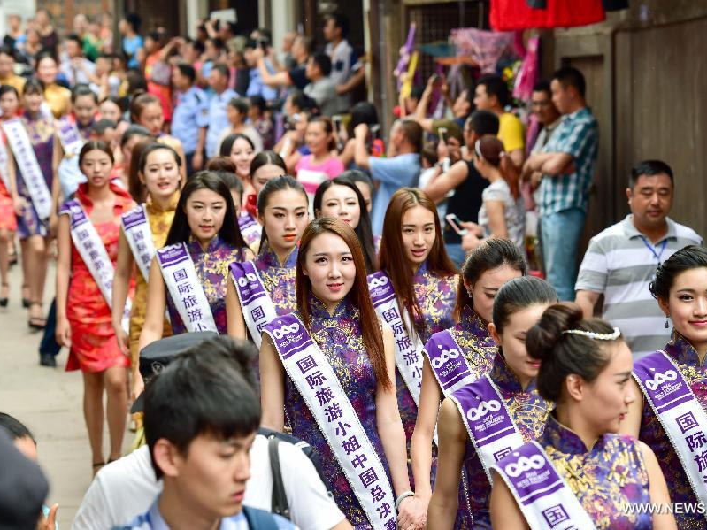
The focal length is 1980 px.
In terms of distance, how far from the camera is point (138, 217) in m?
9.90

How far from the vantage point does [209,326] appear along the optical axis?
28.3 ft

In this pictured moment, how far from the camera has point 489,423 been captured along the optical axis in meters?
5.45

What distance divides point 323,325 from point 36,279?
9.88 m

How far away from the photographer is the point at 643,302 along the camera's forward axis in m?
9.17

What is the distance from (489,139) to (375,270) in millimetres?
4070

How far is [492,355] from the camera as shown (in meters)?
6.46

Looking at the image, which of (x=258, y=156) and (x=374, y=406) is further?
(x=258, y=156)

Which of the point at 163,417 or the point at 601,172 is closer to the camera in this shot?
the point at 163,417

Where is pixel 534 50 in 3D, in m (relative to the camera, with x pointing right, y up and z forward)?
(1.33, 1.58, 14.60)

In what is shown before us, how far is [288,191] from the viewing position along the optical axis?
8.34 m

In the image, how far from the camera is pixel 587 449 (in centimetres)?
472

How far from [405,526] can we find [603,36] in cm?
731

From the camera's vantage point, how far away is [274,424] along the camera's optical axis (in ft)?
22.2

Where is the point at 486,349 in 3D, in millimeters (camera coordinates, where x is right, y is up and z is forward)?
(434, -277, 6463)

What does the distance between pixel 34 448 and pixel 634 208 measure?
4.60m

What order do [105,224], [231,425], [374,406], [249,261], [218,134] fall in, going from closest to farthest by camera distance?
1. [231,425]
2. [374,406]
3. [249,261]
4. [105,224]
5. [218,134]

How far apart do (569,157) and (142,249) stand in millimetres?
3539

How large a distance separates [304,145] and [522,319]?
11.4 m

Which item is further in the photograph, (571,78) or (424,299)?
(571,78)

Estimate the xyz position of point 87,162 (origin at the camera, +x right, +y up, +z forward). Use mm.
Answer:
(-1490, 574, 11078)

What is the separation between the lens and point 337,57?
19921mm

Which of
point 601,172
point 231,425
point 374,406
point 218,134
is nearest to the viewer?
point 231,425
